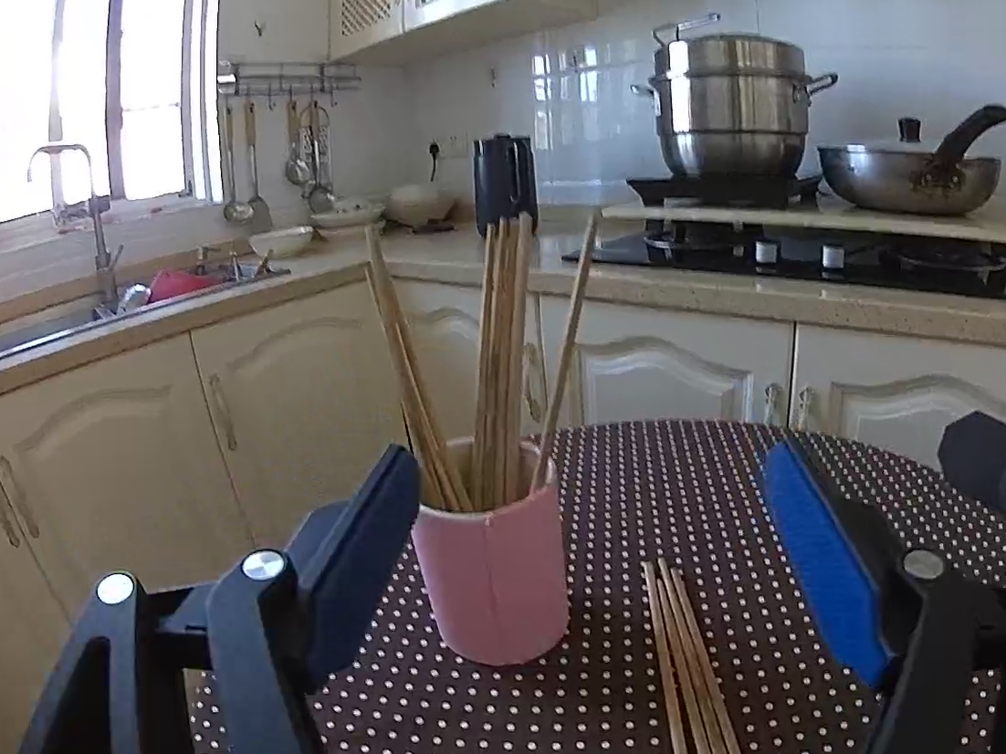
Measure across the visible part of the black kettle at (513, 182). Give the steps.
True size ≈ 13.8 cm
Edge pixels: (473, 185), (536, 181)
Size in the image = √((536 − 473)² + (185 − 181)²) = 63 px
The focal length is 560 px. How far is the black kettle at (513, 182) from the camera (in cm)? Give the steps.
Depth = focal length × true size ÷ size in the image = 560 × 13.8 ÷ 63 = 122.7 cm
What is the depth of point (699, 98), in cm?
84.2
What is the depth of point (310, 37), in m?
1.354
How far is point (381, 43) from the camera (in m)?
1.305
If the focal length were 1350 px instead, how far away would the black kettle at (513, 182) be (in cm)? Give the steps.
Depth = focal length × true size ÷ size in the image = 1350 × 13.8 ÷ 63 = 295.7 cm
